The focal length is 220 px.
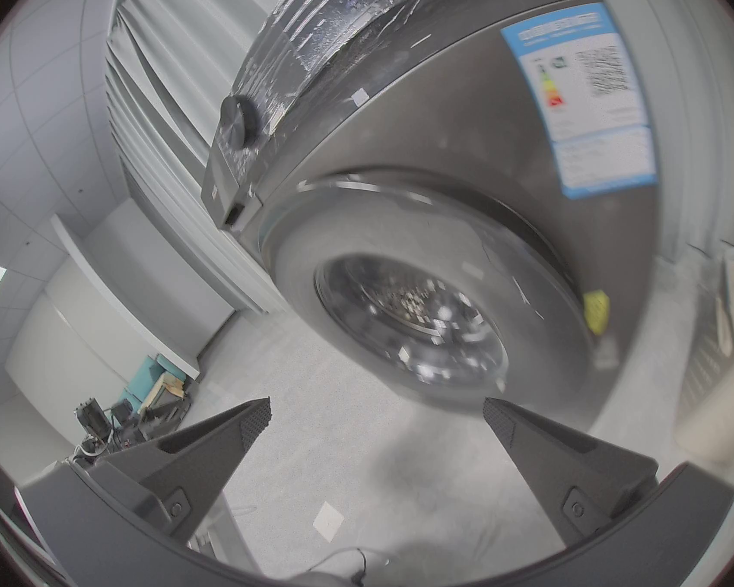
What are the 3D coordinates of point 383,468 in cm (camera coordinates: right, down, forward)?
(5.0, 56.0, 61.0)

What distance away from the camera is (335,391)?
3.319 feet

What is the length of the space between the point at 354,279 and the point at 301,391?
3.273ft

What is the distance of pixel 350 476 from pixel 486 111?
92.3cm

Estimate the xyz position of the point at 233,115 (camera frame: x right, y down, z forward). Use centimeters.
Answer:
(-14.0, -18.5, 17.3)

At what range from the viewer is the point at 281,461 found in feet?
2.79

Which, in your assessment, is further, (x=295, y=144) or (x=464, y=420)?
(x=464, y=420)

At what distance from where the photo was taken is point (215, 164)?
0.27 m

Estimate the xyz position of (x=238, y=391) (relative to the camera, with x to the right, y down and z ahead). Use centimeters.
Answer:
(-101.3, 78.0, 155.2)

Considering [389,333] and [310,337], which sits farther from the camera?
[310,337]

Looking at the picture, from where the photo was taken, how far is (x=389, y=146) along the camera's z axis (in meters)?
0.15

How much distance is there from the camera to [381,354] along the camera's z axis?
46.4 centimetres

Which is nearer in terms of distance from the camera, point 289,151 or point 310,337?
point 289,151

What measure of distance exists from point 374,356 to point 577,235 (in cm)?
40.6

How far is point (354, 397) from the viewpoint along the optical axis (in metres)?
0.92

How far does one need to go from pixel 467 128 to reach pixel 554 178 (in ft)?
0.21

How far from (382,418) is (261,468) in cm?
71.3

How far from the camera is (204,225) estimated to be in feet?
4.46

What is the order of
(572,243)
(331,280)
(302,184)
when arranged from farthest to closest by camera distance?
(331,280) > (302,184) > (572,243)

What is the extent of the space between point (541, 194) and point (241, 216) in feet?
1.29

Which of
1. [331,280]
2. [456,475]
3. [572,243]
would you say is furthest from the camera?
[456,475]

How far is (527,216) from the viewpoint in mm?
137

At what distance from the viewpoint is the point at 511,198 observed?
0.14 metres
